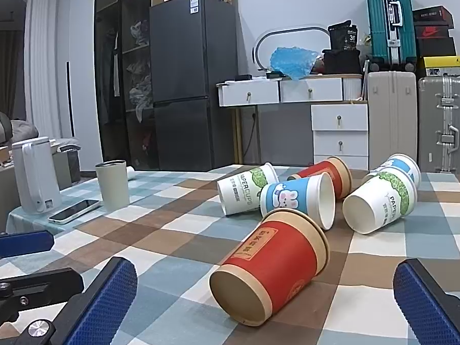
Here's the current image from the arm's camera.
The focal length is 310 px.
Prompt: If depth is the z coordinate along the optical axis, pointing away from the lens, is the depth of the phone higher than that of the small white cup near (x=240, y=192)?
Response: yes

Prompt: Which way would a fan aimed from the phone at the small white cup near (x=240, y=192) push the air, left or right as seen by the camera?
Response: right

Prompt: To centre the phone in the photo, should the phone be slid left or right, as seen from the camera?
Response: right

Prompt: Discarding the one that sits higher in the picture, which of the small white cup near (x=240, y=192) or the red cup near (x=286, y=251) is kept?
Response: the red cup

